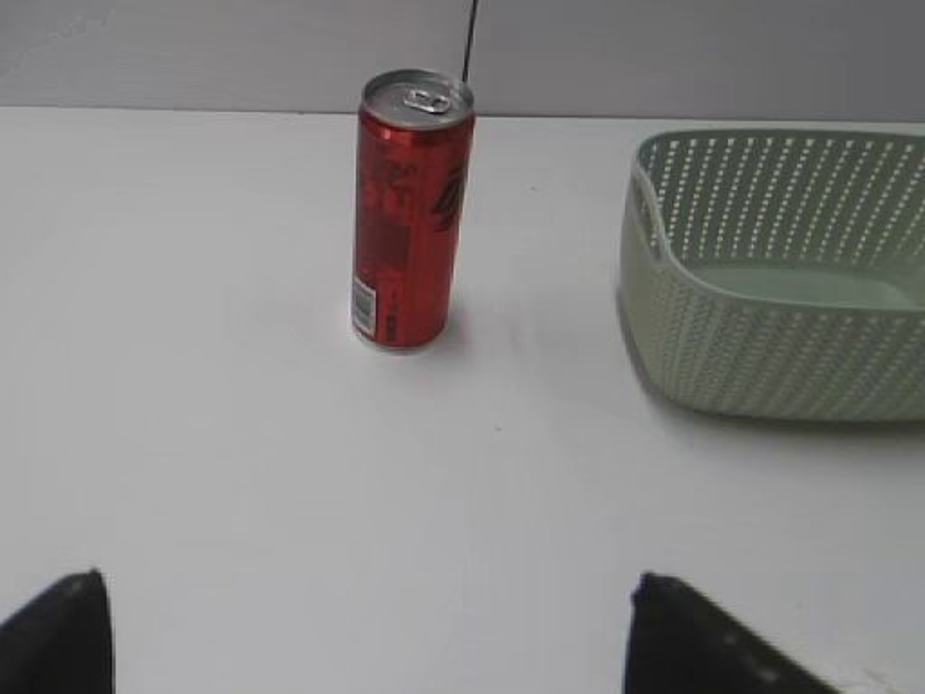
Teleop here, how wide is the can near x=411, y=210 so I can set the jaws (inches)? ~2.1 inches.
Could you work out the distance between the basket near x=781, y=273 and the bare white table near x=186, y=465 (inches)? ~15.0 inches.
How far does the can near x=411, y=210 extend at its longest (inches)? ~5.8 inches.
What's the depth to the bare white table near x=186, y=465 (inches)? ~17.9 inches.
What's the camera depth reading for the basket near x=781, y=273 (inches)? ~21.8 inches.
